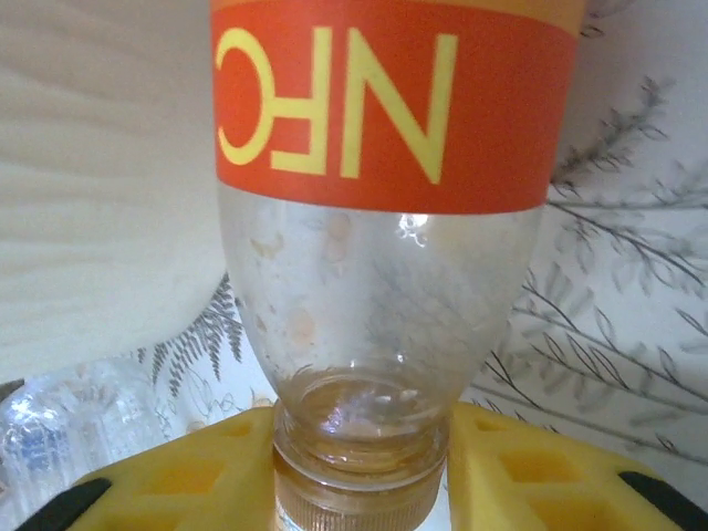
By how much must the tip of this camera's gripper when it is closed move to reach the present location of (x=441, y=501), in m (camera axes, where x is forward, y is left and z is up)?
(0.016, -0.020, -0.025)

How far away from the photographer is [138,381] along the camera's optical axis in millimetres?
234

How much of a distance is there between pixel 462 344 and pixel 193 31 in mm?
121

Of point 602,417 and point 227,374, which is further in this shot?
point 227,374

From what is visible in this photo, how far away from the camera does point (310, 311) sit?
0.217 ft

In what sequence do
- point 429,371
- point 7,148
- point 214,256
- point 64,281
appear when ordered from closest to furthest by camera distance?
point 429,371
point 7,148
point 64,281
point 214,256

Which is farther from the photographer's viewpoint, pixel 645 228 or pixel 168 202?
pixel 168 202

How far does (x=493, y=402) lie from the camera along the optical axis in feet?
0.325

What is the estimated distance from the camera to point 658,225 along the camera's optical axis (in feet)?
0.250

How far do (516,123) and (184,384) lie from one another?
191 mm

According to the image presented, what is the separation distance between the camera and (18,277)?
0.115m

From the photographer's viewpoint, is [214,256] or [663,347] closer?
[663,347]

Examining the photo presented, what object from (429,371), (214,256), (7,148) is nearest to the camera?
(429,371)

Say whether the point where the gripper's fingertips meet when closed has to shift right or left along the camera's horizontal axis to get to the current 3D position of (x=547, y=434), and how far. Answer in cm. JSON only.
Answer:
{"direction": "right", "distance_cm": 3.2}

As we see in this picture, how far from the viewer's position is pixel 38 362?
15.1 cm

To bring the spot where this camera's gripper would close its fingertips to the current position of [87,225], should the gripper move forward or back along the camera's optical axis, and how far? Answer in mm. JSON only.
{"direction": "forward", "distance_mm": 26}

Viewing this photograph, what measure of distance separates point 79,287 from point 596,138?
5.62 inches

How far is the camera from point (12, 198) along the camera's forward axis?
103 millimetres

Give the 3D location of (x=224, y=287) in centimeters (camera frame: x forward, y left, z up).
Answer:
(17.1, 5.3, -0.9)

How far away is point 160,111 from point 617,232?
4.74 inches

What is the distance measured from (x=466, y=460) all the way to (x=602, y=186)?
0.186ft

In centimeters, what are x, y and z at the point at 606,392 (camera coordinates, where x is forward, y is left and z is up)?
(8.3, -4.9, -2.5)

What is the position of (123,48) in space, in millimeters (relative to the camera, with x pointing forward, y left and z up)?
(113, 62, 58)

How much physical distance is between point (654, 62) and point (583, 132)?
1.5 centimetres

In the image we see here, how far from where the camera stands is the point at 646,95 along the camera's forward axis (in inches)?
3.01

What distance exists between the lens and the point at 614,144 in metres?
0.080

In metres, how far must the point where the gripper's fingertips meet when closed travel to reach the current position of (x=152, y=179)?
0.093
